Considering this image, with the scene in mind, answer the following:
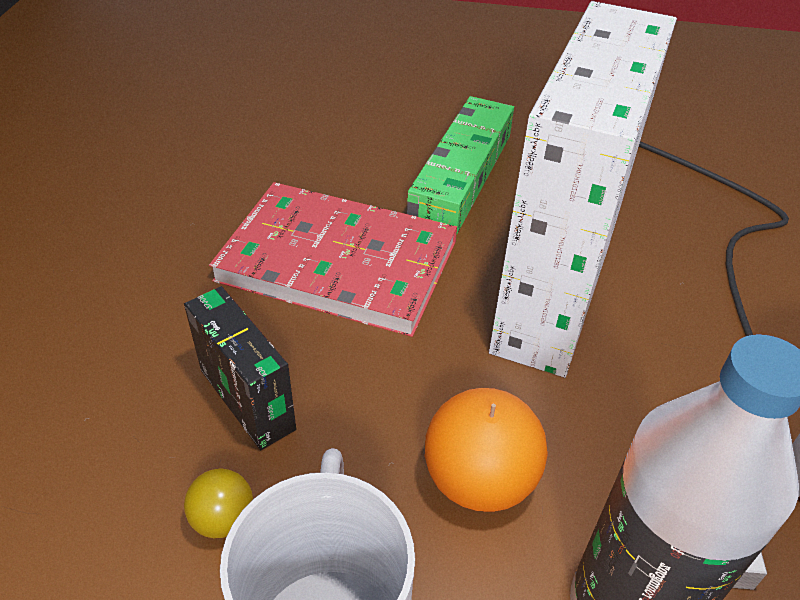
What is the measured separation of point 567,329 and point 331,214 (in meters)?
0.24

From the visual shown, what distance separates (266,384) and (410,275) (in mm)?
177

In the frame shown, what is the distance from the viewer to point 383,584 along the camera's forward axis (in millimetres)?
421

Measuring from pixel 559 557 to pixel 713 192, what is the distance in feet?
1.36

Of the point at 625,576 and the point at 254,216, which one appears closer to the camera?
the point at 625,576

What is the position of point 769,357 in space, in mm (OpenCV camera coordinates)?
(138, 21, 281)

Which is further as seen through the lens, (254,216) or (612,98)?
(254,216)

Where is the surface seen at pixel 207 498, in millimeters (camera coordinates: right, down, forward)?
(-110, 114, 432)

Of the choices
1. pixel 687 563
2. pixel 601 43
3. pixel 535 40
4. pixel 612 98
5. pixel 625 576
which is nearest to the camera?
pixel 687 563

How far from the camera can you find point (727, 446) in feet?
0.96

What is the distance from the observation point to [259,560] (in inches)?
15.22

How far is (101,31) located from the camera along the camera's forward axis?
2.970 ft

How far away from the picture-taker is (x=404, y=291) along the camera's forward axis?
583 mm

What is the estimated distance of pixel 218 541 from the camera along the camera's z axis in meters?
0.46

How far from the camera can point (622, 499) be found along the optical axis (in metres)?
0.34

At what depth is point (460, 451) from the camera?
0.43m

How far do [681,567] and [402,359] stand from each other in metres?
0.27

